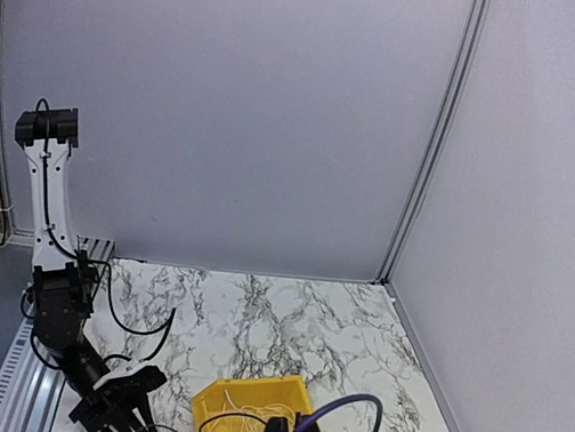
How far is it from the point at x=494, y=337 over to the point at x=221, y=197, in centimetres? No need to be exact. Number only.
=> 66
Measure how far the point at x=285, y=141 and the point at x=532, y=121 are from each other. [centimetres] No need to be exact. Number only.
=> 51
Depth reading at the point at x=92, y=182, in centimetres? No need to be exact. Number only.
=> 85
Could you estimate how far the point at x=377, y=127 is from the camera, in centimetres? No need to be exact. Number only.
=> 88
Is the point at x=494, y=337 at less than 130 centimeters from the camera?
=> Yes.
